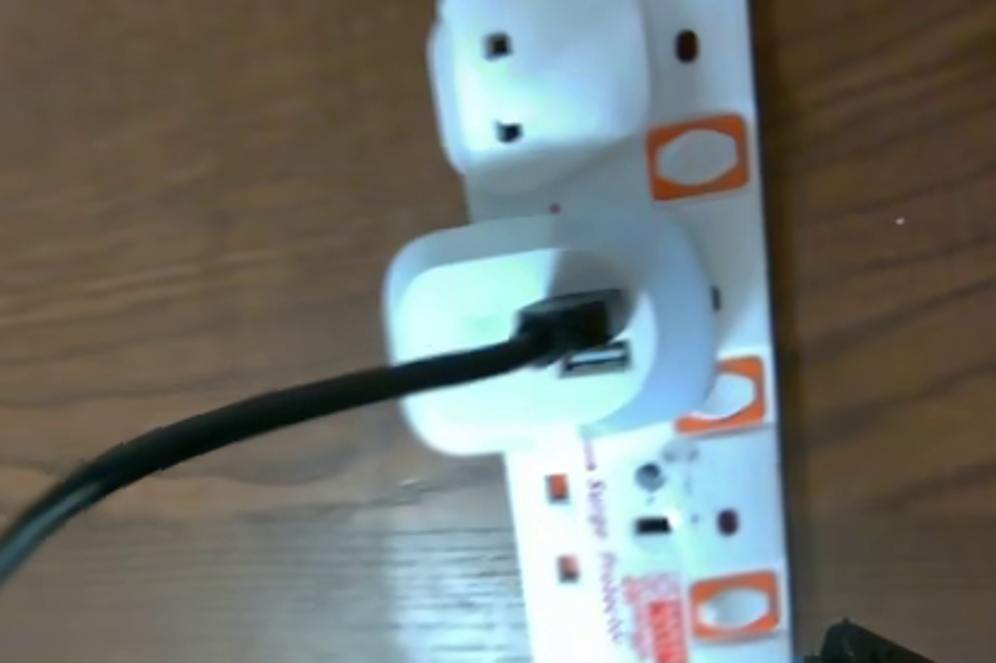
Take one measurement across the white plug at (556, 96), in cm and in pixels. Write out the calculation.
Actual size ~ 4.7 cm
Edges: (437, 96), (649, 96)
Size in pixels = 649 - 437 = 212 px
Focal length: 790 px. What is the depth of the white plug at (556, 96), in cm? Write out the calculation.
Distance = focal length * actual size / size in pixels = 790 * 4.7 / 212 = 17.5 cm
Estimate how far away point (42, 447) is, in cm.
29.4
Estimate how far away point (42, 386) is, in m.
0.286
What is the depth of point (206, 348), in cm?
25.7
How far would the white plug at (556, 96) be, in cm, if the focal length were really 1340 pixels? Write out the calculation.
Distance = focal length * actual size / size in pixels = 1340 * 4.7 / 212 = 29.7 cm
